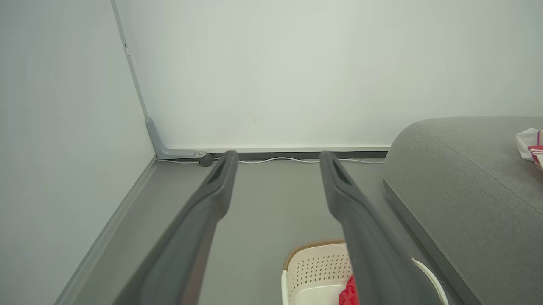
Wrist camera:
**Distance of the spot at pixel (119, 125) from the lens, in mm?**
I'd estimate 612 millimeters.

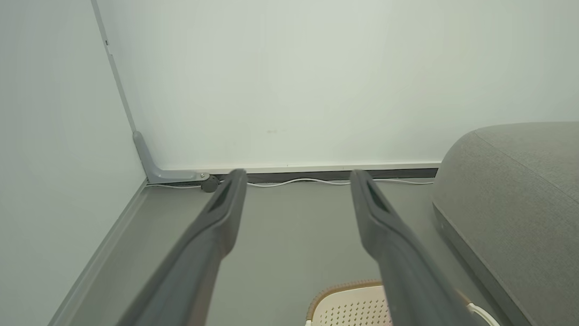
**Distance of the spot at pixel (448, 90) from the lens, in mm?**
I'd estimate 787 millimeters.

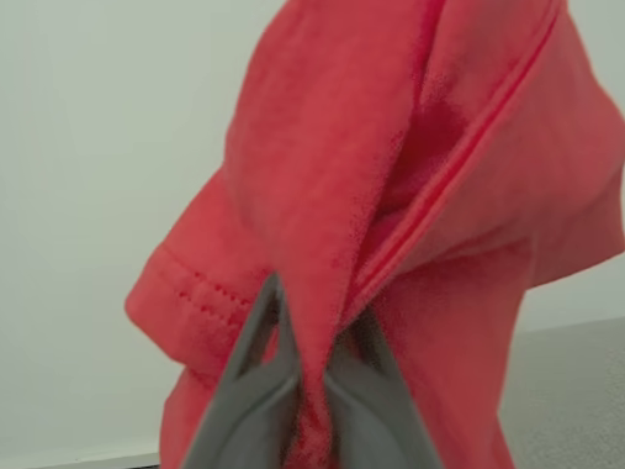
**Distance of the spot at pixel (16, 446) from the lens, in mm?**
I'd estimate 862 millimeters.

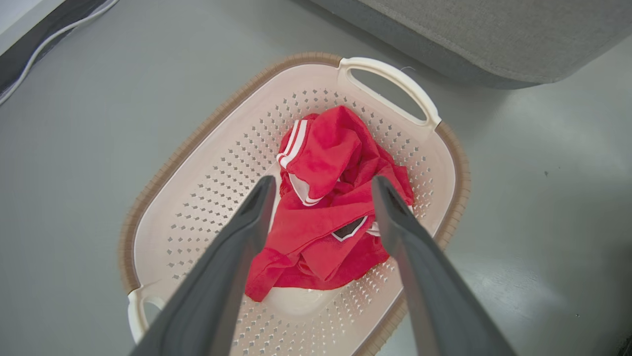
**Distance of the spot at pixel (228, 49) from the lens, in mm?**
I'd estimate 409 millimeters.

